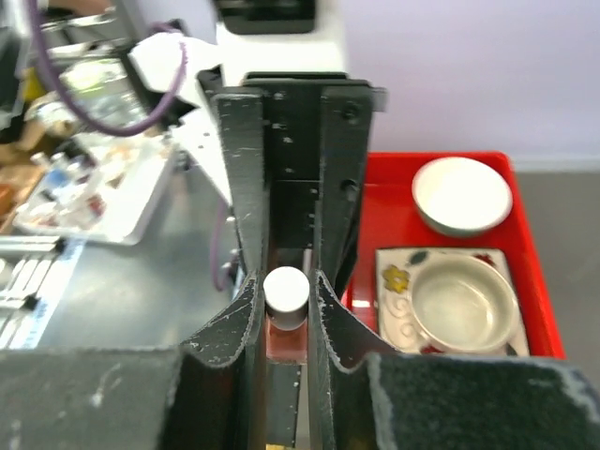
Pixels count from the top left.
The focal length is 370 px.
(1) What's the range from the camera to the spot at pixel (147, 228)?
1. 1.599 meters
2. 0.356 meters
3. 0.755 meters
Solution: 3.
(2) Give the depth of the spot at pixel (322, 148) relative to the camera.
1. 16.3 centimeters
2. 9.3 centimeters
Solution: 1.
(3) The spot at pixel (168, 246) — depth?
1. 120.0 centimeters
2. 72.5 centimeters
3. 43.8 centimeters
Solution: 2.
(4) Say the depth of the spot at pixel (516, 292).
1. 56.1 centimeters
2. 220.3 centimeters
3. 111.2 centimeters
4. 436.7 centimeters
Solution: 1.
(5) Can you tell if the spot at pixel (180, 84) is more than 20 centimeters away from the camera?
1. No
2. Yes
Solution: 2.
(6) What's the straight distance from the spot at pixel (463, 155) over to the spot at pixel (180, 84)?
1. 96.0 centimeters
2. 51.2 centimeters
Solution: 2.
